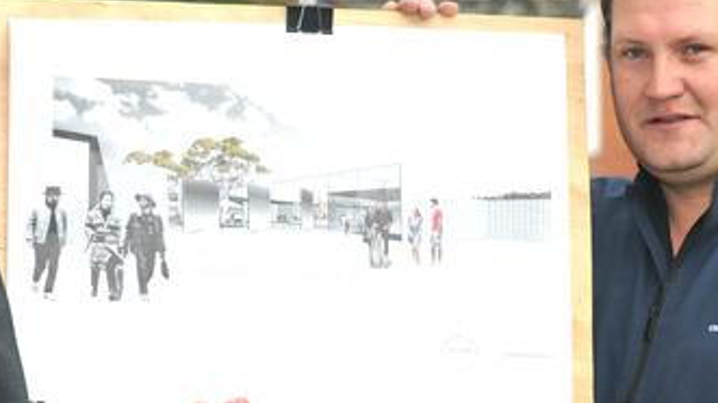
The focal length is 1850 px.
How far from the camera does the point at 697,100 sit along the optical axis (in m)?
3.35

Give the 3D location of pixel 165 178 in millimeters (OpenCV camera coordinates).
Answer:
(-364, -43, 3476)

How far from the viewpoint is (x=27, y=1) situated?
3.41 meters

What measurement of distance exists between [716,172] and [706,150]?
2.6 inches

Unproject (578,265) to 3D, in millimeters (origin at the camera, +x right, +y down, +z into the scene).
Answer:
(414, 121, 3524)

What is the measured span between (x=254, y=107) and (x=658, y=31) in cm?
76

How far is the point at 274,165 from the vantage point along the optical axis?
3516 mm

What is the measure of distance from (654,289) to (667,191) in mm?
192

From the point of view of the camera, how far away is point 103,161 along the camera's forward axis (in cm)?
345

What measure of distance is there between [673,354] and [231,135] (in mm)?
912

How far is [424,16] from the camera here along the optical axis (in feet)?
11.7

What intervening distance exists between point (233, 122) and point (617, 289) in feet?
2.59

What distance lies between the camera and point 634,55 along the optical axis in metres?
3.42

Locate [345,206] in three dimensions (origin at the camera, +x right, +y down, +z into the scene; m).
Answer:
(-0.02, 0.01, 3.53)

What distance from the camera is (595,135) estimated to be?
60.1 feet

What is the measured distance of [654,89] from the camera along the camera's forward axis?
10.9 feet

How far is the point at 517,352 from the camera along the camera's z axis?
3495 mm

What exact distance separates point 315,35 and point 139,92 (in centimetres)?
35
